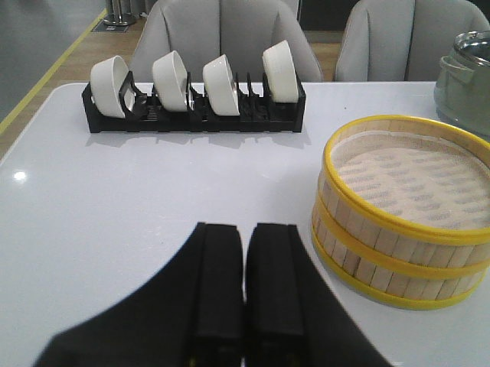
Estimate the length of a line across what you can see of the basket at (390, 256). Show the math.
Actual size: about 24.8 cm
Edge pixels: (400, 115), (400, 306)
Apparent size = 306 - 115 = 191 px
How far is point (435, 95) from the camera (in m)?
0.795
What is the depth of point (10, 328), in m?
0.399
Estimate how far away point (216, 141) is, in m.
0.701
